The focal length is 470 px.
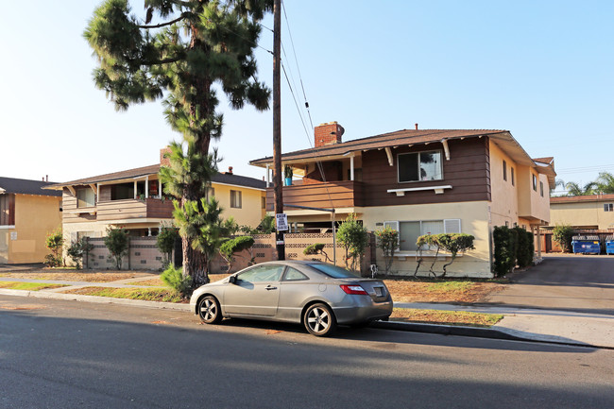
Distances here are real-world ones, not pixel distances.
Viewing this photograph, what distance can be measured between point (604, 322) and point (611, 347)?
2122mm

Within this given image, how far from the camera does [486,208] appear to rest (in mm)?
18188

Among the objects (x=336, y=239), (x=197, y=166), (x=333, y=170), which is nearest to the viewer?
(x=197, y=166)

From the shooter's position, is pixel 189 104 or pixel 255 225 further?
pixel 255 225

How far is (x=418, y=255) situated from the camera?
62.0 feet

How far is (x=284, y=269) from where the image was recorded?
9383mm

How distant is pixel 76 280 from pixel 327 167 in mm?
12271

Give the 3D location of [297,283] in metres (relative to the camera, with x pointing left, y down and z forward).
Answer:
(0.19, 1.51, 8.96)

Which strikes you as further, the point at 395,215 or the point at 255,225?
the point at 255,225

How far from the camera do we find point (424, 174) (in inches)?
774

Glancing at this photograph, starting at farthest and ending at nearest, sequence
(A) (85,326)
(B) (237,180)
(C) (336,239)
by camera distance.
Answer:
(B) (237,180)
(C) (336,239)
(A) (85,326)

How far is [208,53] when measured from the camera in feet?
44.9

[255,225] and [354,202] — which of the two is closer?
[354,202]

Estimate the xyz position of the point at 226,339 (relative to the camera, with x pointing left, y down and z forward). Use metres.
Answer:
(1.44, 2.41, 8.40)

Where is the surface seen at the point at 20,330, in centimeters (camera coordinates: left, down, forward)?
(564, 247, 927)

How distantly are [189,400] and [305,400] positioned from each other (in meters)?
1.25

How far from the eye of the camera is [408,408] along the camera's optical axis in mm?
4824

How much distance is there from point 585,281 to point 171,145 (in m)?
15.3

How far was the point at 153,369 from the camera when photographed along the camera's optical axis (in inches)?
248

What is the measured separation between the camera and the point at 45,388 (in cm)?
546

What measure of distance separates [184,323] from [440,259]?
1160cm

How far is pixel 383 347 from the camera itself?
7871 mm

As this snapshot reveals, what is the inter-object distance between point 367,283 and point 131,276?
15.3 m
